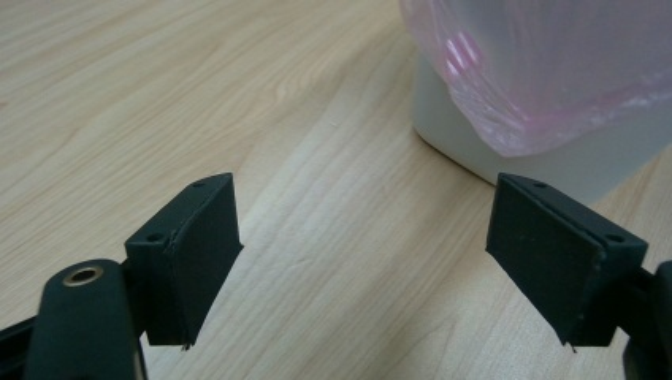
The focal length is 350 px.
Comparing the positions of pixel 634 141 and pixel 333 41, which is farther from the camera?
pixel 333 41

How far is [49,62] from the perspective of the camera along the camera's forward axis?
0.250m

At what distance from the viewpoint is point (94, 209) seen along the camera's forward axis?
175mm

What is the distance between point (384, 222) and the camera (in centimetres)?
16.6

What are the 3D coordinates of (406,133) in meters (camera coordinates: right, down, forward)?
(0.040, -0.032, 0.198)

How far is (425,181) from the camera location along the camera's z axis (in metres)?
0.179

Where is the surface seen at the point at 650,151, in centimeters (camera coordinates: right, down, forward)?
(12.1, -1.5, 13.2)

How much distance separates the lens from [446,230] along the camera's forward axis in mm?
162

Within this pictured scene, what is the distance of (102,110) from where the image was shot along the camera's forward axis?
218 mm

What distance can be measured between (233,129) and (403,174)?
4.05 inches

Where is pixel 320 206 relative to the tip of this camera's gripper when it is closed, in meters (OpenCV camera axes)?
(-0.017, 0.006, 0.060)

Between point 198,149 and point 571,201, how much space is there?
178mm

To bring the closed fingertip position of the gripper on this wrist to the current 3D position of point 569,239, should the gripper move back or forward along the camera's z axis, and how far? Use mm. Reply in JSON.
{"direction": "back", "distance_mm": 39}

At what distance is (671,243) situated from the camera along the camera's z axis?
15.4 cm

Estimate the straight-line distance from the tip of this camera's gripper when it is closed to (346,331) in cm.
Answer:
6.2

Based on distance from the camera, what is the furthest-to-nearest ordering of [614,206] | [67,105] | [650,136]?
[67,105] > [614,206] > [650,136]

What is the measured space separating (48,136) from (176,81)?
0.082 meters

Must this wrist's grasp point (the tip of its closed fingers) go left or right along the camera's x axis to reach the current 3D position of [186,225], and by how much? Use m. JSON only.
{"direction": "left", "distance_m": 0.042}

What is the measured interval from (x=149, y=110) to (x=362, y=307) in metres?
0.179

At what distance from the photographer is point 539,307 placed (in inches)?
3.26

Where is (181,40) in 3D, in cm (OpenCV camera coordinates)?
(-11.8, -11.4, 26.0)

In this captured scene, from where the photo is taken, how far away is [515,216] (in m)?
0.091

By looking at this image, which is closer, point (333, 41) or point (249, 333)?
point (249, 333)

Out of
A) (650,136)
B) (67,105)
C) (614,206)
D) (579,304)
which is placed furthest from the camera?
(67,105)

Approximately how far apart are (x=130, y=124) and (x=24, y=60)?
124mm

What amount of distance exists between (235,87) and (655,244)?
0.790 ft

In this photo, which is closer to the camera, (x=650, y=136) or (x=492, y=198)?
(x=650, y=136)
